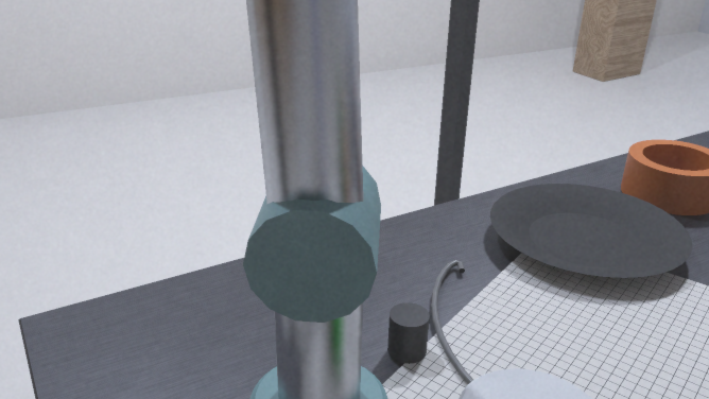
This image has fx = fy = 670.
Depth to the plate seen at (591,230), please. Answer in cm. Estimated at 71 cm.
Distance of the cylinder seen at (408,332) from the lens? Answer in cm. The depth is 51 cm.
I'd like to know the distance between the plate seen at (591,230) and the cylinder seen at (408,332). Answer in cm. They're about 30 cm apart.
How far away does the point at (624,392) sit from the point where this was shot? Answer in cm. Looks like 50 cm.
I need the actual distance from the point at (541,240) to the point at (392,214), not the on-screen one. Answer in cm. Best guess: 141 cm.
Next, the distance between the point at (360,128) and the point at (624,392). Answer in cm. My estimate is 31 cm.
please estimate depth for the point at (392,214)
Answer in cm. The point at (392,214) sits about 210 cm away.
